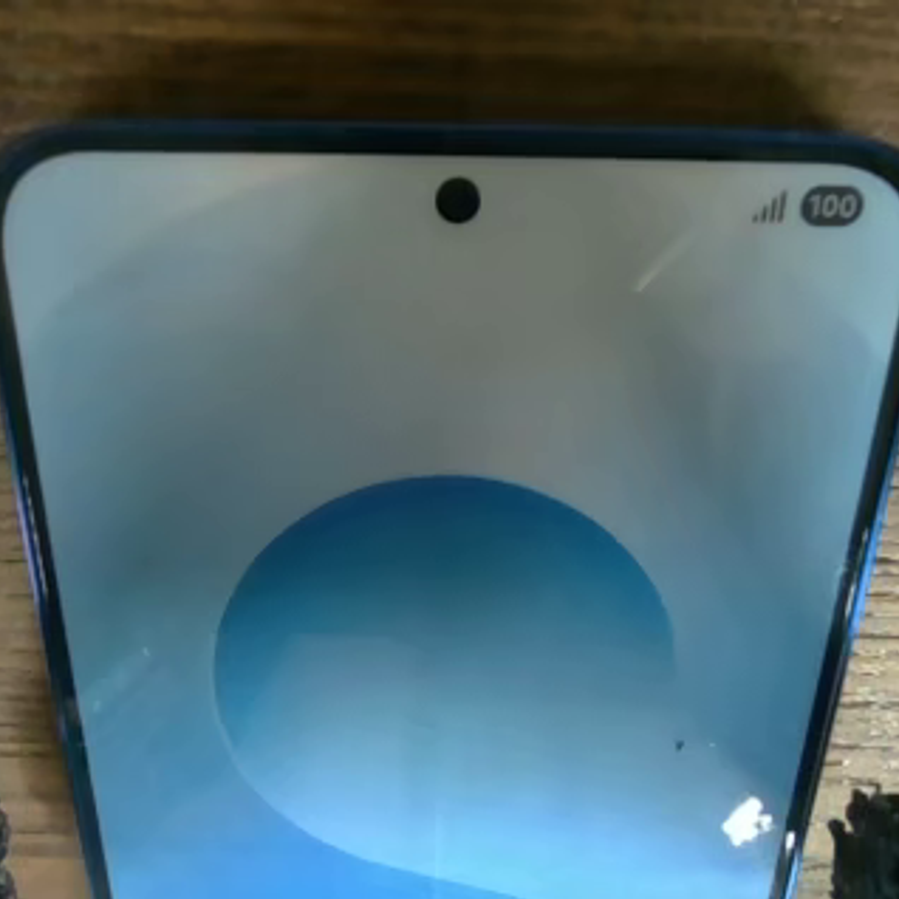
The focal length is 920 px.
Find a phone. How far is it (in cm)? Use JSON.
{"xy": [456, 383], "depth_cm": 7.9}
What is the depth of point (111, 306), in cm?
7.5
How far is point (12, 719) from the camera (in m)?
0.100
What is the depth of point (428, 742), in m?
0.094
